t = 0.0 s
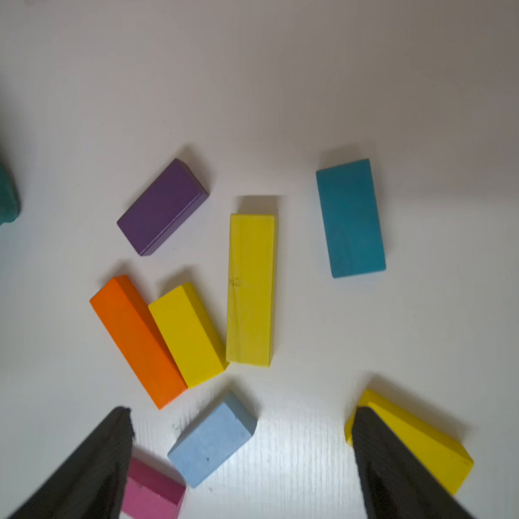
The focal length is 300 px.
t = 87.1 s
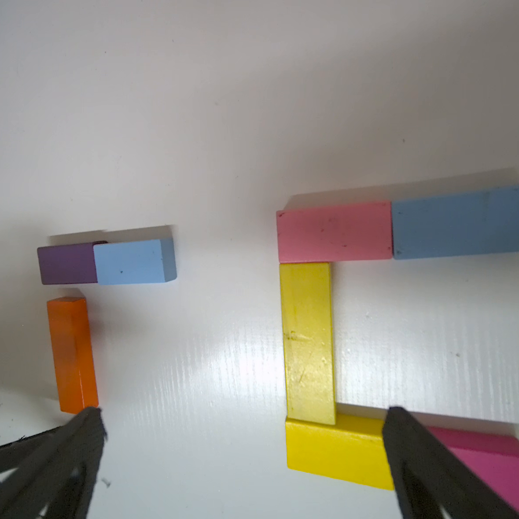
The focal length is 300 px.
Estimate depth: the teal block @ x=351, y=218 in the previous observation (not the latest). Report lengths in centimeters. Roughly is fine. 17 cm
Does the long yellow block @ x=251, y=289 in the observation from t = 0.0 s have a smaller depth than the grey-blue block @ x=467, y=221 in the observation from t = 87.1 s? no
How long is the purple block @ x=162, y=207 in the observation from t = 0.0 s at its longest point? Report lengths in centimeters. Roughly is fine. 6 cm
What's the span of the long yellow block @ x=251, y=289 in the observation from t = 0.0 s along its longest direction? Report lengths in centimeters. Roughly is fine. 9 cm
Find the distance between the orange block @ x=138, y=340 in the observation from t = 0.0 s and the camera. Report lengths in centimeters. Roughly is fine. 21 cm
